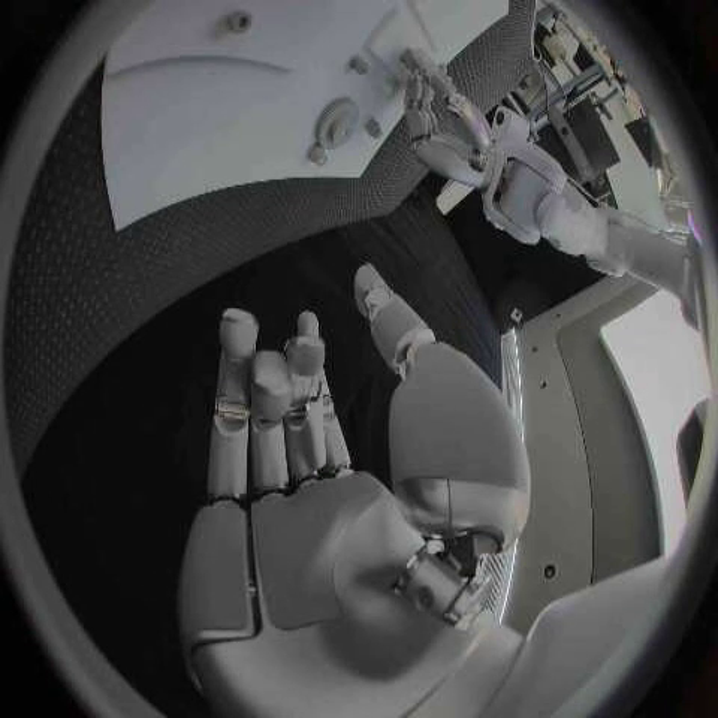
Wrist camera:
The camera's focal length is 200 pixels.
What distance is the spot at (329, 147) from the camera at?
About 203 mm

I want to know how far the spot at (265, 183) is from the camera.
About 201 mm

Depth to the spot at (386, 189), please.
About 492 mm

So how far away from us is the spot at (404, 186) in this picture?
About 560 mm

Tell me the distance from the camera to the spot at (403, 162).
About 405 mm

